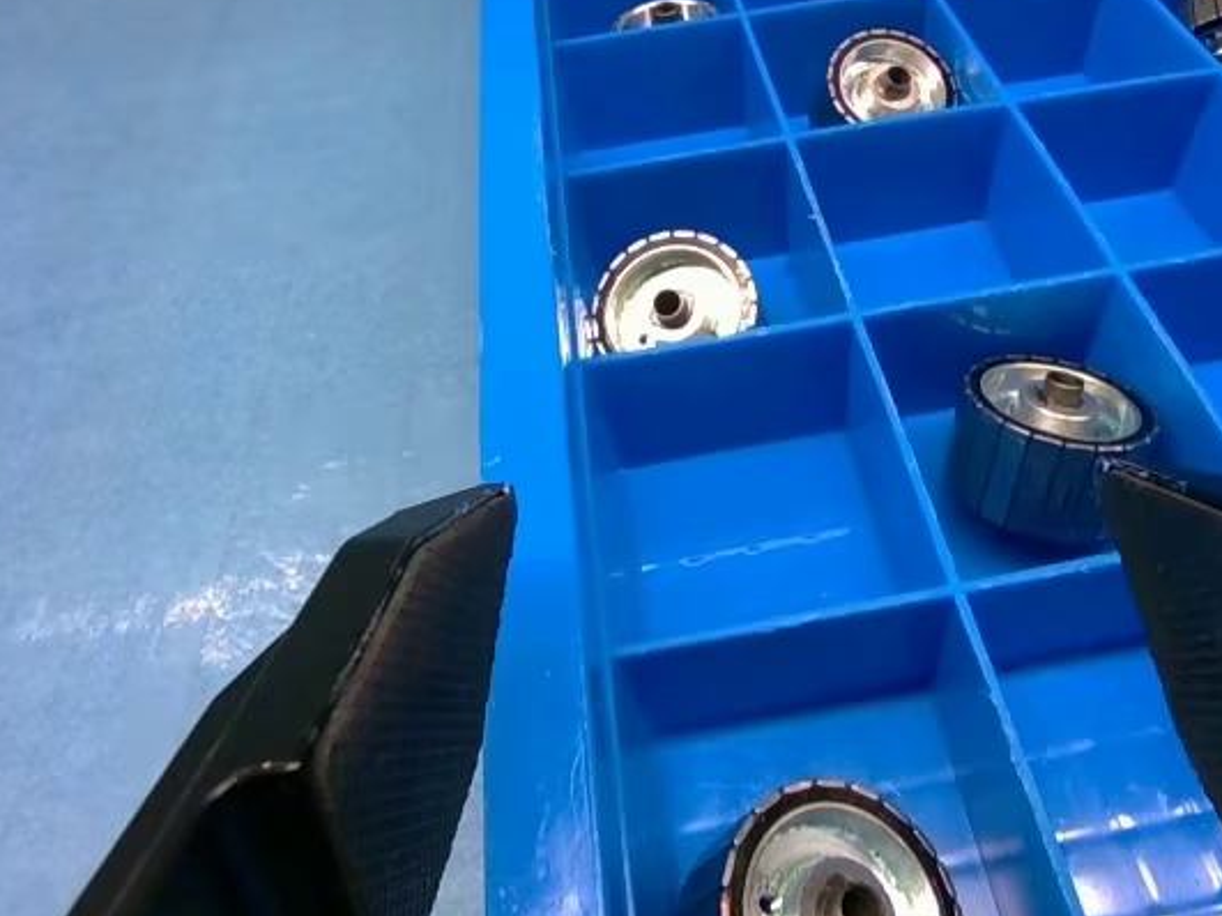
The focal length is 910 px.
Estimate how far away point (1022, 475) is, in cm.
16.5
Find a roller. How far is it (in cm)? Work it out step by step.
Location: (813, 868)
Edge pixels: (730, 851), (933, 851)
Apparent size = 933 - 730 = 203 px
True size: about 2.8 cm
Distance from the camera = focal length * true size / apparent size = 910 * 2.8 / 203 = 12.6 cm
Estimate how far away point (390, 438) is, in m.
0.211
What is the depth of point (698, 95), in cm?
25.3
